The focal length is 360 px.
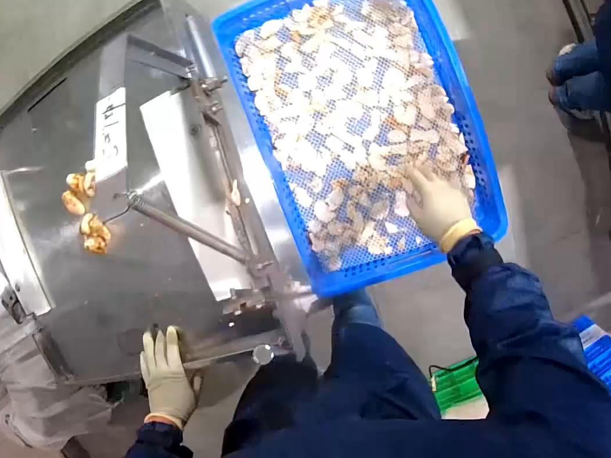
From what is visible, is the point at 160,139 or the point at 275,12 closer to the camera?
the point at 160,139

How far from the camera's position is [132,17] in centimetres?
43.1

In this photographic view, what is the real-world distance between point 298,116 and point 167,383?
0.55 m

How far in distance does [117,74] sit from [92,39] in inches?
12.45

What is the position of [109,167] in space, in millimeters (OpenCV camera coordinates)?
(-146, -47, 236)

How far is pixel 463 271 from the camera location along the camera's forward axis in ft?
1.45

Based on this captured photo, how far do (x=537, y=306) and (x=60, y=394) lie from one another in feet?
3.93

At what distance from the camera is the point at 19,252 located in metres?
0.55

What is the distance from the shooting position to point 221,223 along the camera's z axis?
0.48 m

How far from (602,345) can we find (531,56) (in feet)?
3.70

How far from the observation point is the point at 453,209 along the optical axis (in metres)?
0.49

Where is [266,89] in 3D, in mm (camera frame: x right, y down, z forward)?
(-76, -279, 672)

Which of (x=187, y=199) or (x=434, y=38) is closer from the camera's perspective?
(x=187, y=199)

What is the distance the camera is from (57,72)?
46.0 centimetres

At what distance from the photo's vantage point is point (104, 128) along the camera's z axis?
0.25m

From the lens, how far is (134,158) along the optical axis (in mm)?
488

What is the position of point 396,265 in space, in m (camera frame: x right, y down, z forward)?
(0.180, 0.073, 0.695)

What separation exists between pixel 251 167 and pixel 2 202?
52.8 cm

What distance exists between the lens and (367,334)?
73.6cm

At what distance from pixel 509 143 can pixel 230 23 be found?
1.05 metres
